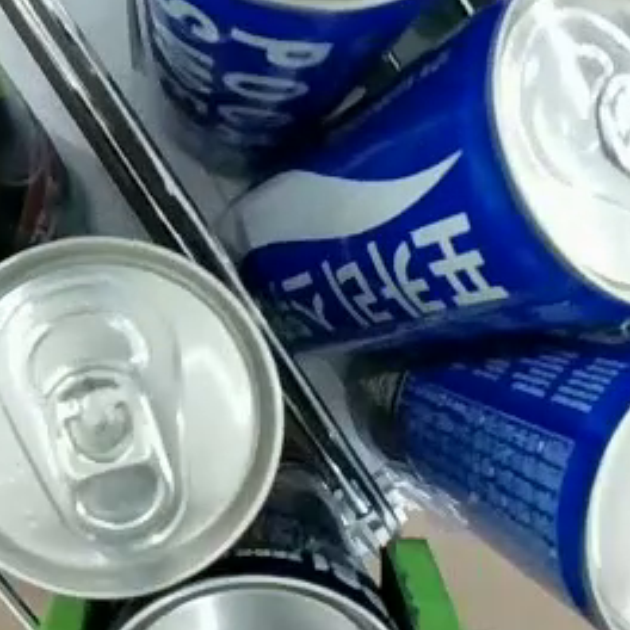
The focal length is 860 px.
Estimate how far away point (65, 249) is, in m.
0.12
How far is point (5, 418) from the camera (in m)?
0.12
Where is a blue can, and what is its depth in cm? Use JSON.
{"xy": [552, 173], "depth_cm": 10.7}
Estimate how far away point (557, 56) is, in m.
0.11
